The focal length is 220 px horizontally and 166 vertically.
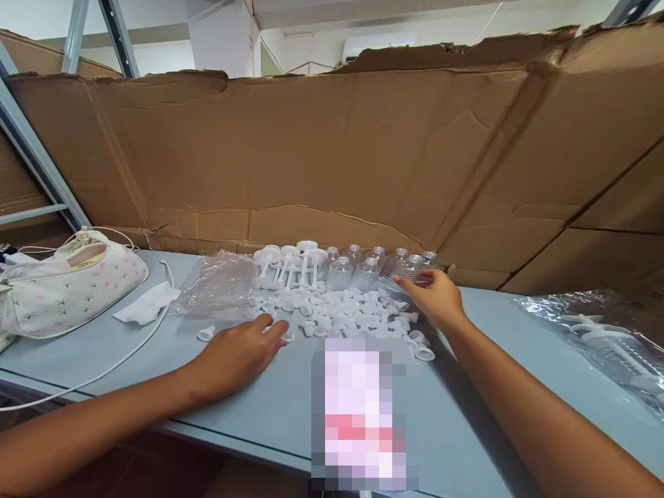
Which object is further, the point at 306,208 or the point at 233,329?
the point at 306,208

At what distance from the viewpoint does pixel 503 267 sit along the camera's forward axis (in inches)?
22.44

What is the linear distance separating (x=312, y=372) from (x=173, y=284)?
1.034 ft

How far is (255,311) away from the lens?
0.354 metres

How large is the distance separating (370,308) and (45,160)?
0.800 meters

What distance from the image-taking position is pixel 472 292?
1.970 feet

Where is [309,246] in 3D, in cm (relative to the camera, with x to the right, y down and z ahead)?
(-5.1, -0.7, 49.2)

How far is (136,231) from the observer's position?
1.572ft

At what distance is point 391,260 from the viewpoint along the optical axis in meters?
0.531

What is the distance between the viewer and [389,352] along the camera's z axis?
35.1 cm

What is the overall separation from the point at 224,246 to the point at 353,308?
0.352 meters

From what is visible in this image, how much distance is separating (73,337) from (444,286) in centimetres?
58.6

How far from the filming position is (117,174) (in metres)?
0.383

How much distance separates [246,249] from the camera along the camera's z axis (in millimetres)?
519

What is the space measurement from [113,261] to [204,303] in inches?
7.48

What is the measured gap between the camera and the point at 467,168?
0.441m

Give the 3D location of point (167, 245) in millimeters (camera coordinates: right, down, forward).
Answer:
(-449, -13, 504)

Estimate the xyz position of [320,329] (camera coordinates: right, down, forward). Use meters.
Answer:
(-0.021, 0.171, 0.360)

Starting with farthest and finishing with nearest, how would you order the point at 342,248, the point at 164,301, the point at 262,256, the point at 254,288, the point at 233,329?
the point at 342,248
the point at 262,256
the point at 254,288
the point at 164,301
the point at 233,329

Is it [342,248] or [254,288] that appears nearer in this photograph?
[254,288]

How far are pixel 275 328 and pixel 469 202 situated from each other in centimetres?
43.8

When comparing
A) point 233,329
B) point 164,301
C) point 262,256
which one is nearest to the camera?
point 233,329

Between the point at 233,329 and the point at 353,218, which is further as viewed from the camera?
the point at 353,218
